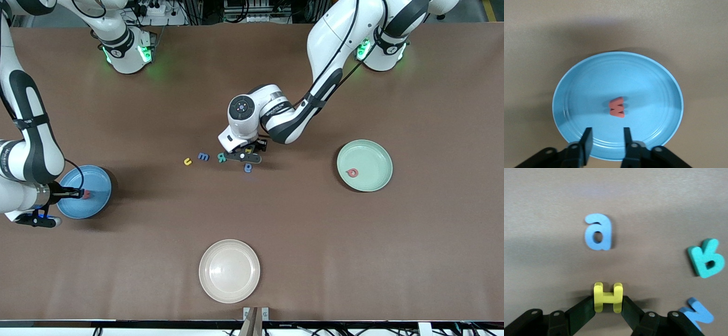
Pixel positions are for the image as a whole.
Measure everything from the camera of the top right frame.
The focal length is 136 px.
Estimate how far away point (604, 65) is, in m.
0.190
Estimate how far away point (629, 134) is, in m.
0.139
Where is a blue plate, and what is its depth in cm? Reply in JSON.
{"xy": [651, 91], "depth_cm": 21.1}
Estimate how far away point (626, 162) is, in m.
0.087
